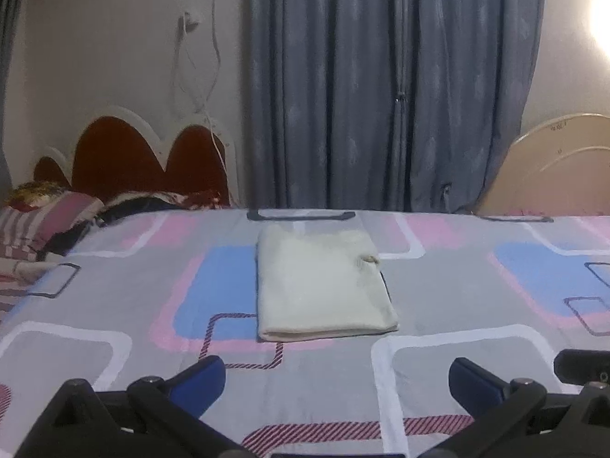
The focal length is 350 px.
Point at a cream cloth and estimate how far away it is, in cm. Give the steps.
Pixel: (321, 283)
Endpoints: (258, 283), (383, 283)
Apparent size = 383 - 258 = 125 px
True size ~ 18.4 cm
Depth = focal length * true size / apparent size = 350 * 18.4 / 125 = 51.5 cm
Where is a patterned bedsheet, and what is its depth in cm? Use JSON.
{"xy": [463, 288], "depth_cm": 53.0}
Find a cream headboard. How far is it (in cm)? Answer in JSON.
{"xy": [578, 167], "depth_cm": 153.6}
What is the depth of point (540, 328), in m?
0.439
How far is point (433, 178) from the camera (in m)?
1.532
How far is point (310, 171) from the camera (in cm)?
152.5
